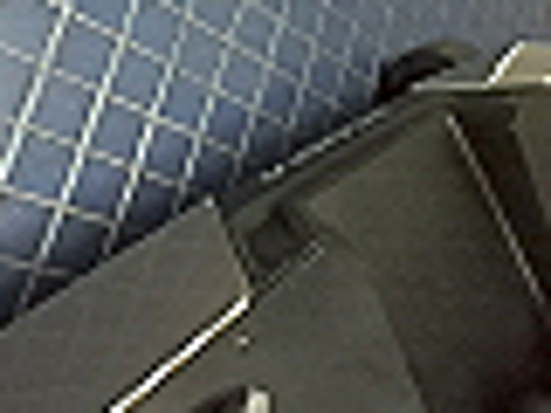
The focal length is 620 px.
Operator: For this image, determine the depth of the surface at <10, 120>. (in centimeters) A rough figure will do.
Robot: Around 50 centimeters.
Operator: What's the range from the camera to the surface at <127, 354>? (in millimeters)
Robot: Roughly 311 millimeters from the viewpoint.
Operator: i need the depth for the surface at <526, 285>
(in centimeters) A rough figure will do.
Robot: That's 50 centimeters.
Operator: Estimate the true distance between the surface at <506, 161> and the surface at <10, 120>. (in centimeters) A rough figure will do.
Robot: Approximately 40 centimeters.
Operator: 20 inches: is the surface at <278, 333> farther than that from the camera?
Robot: no
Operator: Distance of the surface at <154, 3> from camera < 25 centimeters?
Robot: no
